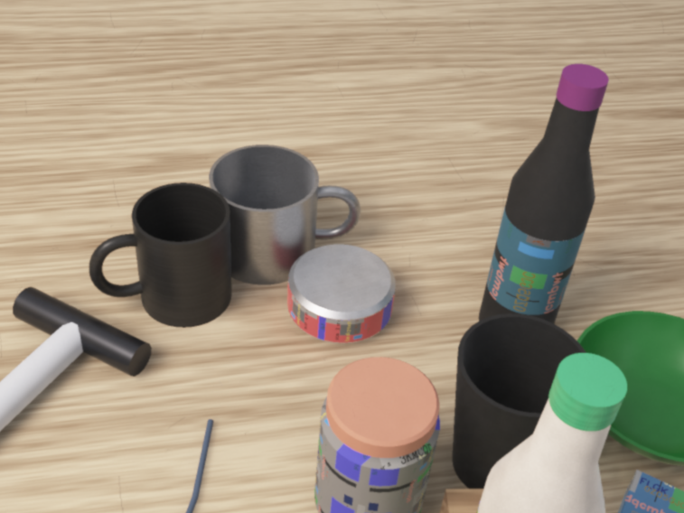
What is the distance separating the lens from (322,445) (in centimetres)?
54.1

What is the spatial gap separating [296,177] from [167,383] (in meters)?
0.211

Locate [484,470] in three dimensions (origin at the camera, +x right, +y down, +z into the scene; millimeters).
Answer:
(93, 139, 585)

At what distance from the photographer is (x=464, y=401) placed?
558 mm

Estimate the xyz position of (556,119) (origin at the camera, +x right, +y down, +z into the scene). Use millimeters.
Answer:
(141, -90, 592)

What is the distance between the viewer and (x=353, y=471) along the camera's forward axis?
52.2cm

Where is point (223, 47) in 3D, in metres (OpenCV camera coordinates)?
(-0.135, -0.239, 1.025)

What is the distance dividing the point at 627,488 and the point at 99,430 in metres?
0.366

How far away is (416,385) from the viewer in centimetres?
53.6

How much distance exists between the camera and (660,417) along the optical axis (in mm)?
665

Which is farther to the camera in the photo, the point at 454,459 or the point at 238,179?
the point at 238,179

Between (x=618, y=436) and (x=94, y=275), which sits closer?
(x=618, y=436)

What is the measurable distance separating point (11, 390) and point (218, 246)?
0.175m

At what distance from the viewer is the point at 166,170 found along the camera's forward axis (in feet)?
2.790

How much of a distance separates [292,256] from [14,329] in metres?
0.223

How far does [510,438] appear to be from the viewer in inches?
21.57

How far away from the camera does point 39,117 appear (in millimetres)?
899

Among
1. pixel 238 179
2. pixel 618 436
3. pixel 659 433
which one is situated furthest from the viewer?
pixel 238 179

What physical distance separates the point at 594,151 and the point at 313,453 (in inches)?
18.68

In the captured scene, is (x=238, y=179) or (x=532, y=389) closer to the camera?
(x=532, y=389)

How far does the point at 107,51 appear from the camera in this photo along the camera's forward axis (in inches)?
39.45

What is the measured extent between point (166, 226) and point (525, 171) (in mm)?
286

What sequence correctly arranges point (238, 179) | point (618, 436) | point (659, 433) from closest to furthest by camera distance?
point (618, 436)
point (659, 433)
point (238, 179)
